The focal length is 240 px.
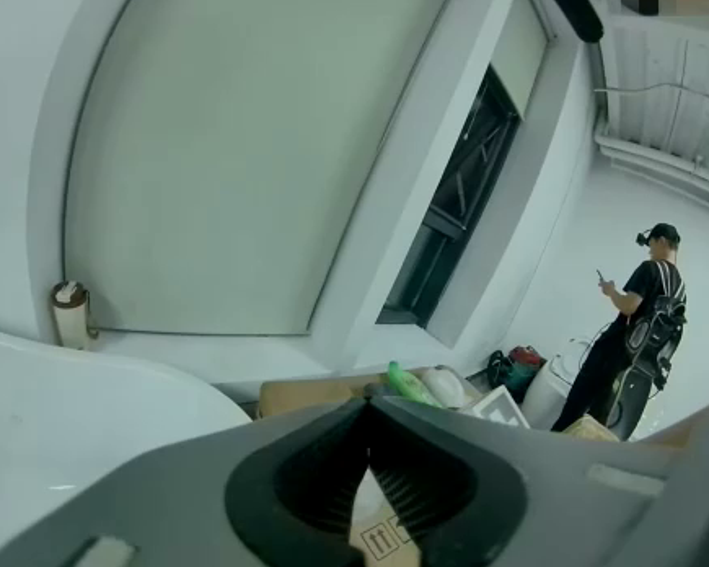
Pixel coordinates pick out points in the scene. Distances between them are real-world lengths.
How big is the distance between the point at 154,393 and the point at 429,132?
95.6cm

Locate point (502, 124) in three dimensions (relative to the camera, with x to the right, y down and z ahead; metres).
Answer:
(0.880, -0.966, 1.171)

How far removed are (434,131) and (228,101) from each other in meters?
0.543

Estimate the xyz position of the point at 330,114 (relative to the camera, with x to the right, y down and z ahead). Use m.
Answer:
(-0.075, -0.474, 0.611)

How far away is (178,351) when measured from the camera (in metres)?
0.625

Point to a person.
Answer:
[641,333]

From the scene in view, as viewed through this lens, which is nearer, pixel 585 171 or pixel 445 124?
pixel 445 124

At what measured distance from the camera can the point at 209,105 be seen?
45.1 cm

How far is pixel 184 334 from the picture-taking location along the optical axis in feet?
2.216

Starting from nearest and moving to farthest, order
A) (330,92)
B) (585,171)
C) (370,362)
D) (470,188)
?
(330,92) → (370,362) → (470,188) → (585,171)

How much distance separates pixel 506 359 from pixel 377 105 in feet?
8.021

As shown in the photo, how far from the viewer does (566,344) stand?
1.817m

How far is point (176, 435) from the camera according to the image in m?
0.433

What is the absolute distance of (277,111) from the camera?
540 millimetres

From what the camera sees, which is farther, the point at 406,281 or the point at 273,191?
the point at 406,281

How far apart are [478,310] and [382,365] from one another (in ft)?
2.428

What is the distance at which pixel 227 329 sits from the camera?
0.745 m

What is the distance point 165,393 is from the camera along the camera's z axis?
443 mm
